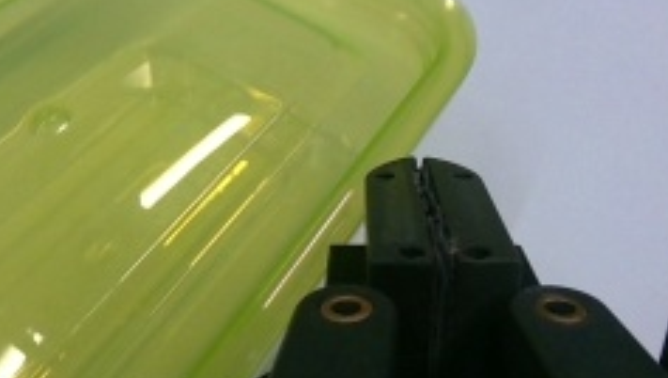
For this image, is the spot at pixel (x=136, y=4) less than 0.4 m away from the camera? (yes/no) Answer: Yes
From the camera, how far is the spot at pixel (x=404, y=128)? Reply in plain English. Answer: From the viewpoint of this photo, the spot at pixel (x=404, y=128) is 0.169 m away.
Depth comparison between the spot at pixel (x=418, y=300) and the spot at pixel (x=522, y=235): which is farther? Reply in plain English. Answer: In this photo, of the spot at pixel (x=418, y=300) and the spot at pixel (x=522, y=235), the more distant one is the spot at pixel (x=522, y=235).
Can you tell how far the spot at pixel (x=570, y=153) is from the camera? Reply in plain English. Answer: The camera's distance to the spot at pixel (x=570, y=153) comes out to 0.175 m.
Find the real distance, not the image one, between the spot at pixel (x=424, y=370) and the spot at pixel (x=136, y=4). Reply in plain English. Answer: From the spot at pixel (x=424, y=370) to the spot at pixel (x=136, y=4) it is 0.156 m.
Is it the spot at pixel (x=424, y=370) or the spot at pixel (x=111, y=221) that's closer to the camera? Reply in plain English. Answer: Looking at the spot at pixel (x=424, y=370) and the spot at pixel (x=111, y=221), the camera sits closer to the spot at pixel (x=424, y=370).
